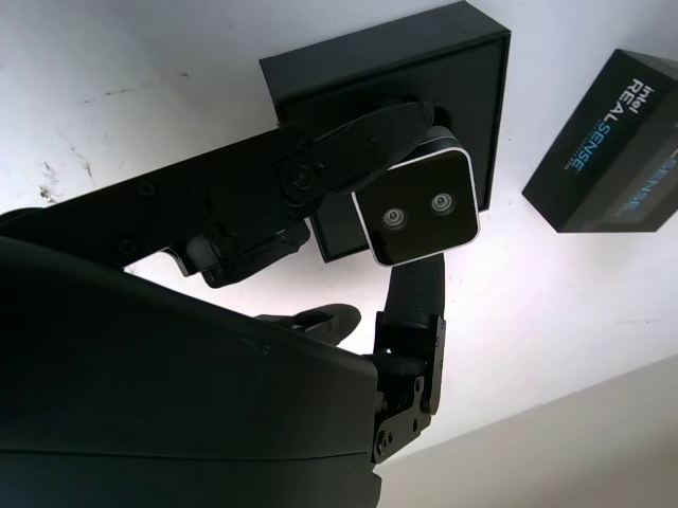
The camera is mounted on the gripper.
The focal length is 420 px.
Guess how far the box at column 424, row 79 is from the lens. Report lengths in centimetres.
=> 15.6
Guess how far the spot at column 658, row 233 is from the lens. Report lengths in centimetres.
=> 31.9
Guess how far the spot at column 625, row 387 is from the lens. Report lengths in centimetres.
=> 57.8
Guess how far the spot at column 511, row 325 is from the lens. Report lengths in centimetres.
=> 36.3
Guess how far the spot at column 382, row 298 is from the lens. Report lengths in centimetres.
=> 29.1
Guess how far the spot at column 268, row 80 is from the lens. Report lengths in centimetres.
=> 15.4
